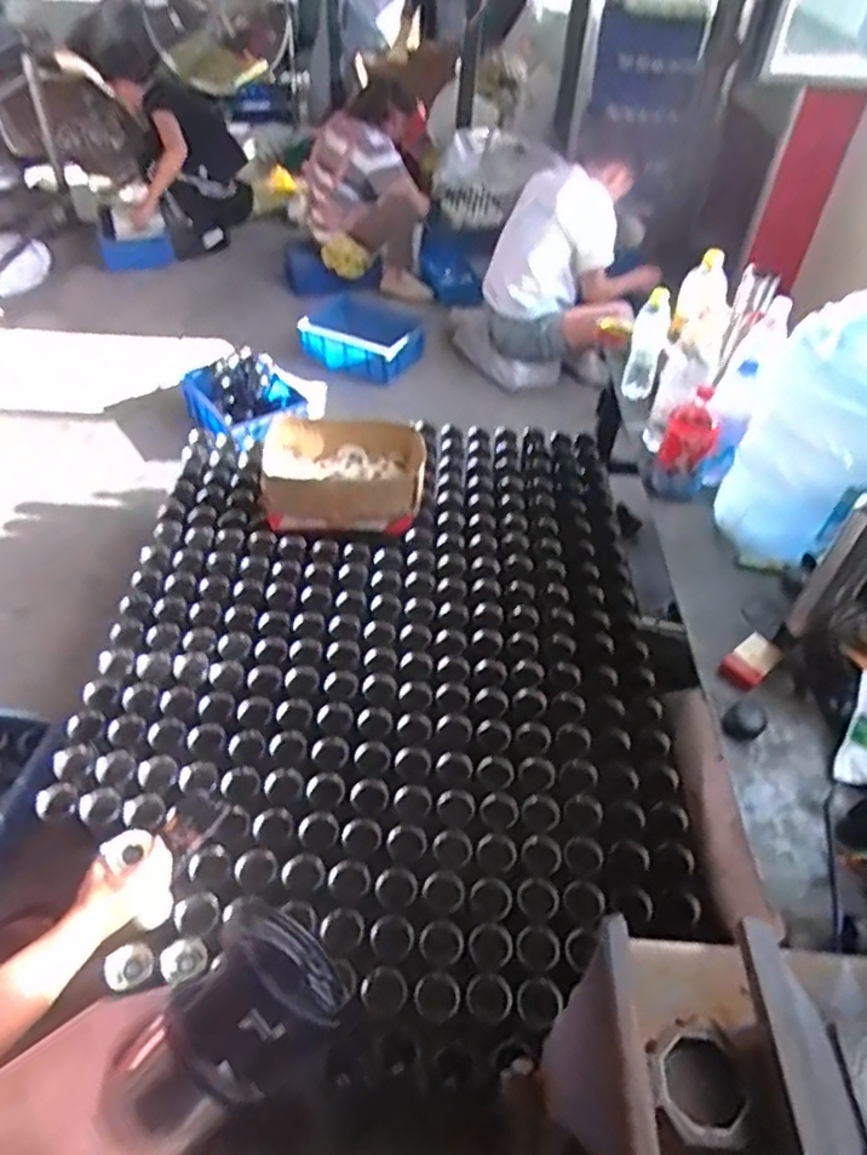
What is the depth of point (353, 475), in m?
1.782
